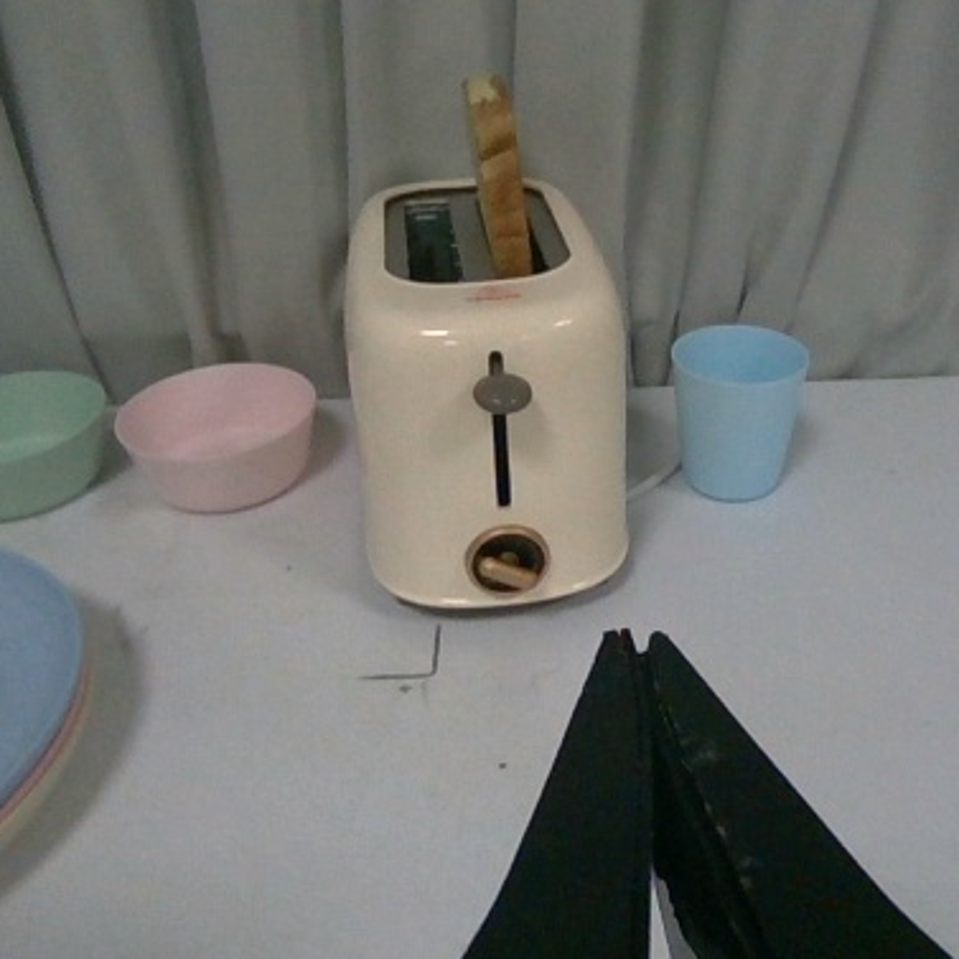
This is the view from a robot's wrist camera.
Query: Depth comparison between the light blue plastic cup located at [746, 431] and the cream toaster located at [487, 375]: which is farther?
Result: light blue plastic cup
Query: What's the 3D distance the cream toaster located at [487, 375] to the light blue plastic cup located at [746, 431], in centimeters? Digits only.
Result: 19.0
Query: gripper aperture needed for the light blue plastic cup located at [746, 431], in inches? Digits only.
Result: 2.6
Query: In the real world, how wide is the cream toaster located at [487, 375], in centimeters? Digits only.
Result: 12.4
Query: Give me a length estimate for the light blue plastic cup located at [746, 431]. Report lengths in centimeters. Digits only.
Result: 10.3
